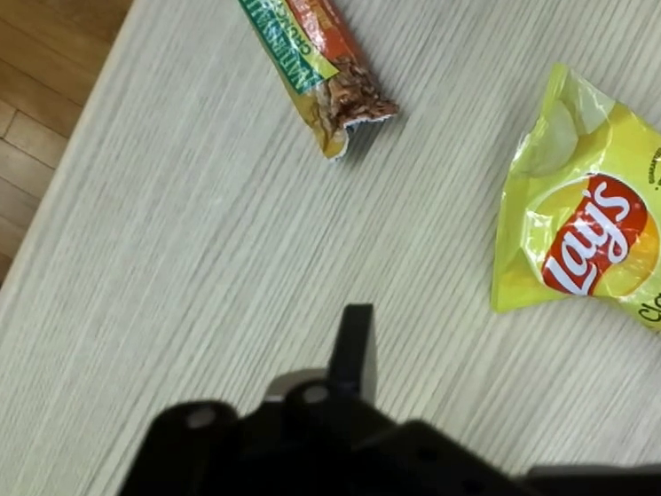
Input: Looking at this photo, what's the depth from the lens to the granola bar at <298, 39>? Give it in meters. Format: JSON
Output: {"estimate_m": 0.324}
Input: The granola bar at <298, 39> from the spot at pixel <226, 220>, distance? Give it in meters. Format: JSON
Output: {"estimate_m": 0.106}
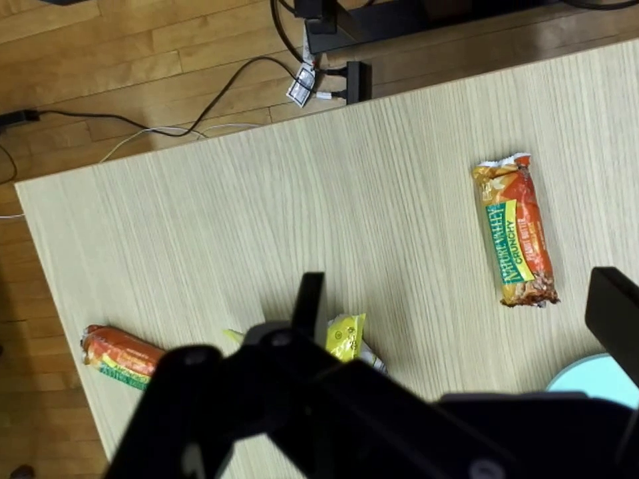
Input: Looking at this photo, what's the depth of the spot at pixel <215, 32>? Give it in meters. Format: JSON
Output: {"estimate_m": 1.159}
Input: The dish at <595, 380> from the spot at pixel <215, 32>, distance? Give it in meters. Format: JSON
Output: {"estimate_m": 1.085}
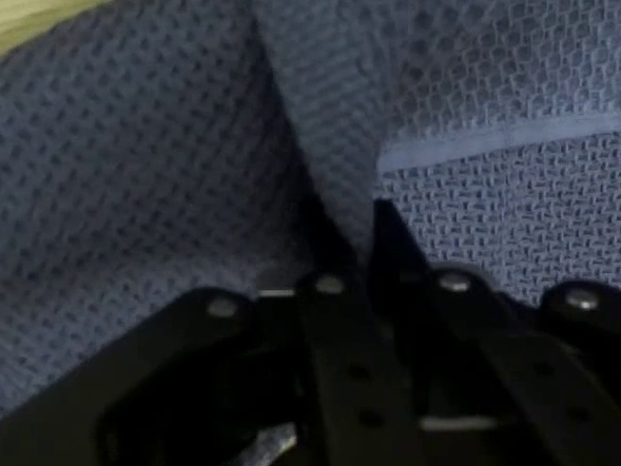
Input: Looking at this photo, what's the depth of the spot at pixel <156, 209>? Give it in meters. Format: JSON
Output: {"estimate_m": 0.177}
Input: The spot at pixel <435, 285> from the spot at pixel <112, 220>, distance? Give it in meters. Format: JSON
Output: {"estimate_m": 0.081}
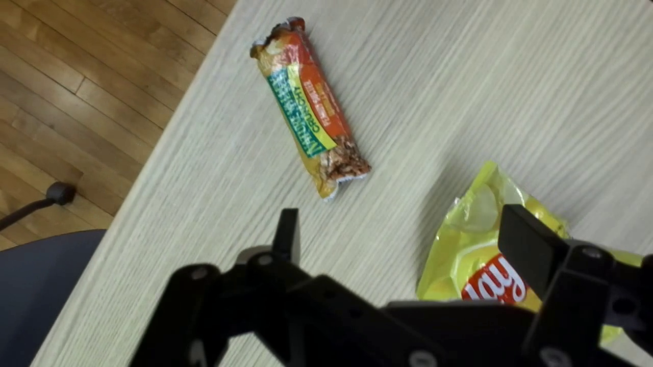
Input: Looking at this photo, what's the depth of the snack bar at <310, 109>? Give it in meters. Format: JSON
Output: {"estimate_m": 0.269}
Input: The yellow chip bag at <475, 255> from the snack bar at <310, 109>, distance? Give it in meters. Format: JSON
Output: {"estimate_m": 0.154}
